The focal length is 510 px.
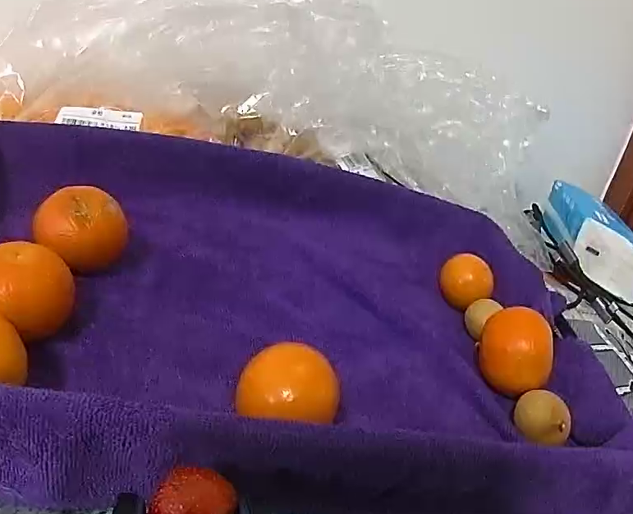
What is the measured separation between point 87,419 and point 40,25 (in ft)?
0.97

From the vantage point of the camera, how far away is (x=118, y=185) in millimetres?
262

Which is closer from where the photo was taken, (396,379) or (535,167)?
(396,379)

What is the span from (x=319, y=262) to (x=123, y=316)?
112 millimetres

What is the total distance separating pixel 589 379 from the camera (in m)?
0.22

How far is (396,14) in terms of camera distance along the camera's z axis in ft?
1.40

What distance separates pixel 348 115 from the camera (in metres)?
0.37

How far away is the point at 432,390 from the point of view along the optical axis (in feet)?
0.68

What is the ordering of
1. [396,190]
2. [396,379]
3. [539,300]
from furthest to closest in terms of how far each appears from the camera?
[396,190], [539,300], [396,379]

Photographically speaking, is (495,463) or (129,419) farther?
(495,463)

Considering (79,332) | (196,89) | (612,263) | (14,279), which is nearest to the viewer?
(14,279)

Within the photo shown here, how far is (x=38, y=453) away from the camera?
10.2cm

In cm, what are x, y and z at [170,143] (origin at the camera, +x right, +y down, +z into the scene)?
(-7.9, -6.7, 27.4)

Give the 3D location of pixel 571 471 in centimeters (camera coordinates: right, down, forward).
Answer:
(9.8, 6.9, 15.7)

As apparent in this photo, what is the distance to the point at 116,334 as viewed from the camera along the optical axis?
0.562 ft

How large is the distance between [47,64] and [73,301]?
21.7 cm

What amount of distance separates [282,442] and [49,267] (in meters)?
0.10

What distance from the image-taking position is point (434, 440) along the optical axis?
0.14 metres

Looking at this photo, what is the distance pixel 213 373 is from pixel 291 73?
0.27 meters

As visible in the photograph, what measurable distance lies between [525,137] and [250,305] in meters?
0.32

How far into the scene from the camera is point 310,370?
5.74 inches

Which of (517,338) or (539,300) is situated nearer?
(517,338)

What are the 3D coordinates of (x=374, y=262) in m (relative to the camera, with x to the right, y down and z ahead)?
(0.033, 0.002, 0.288)
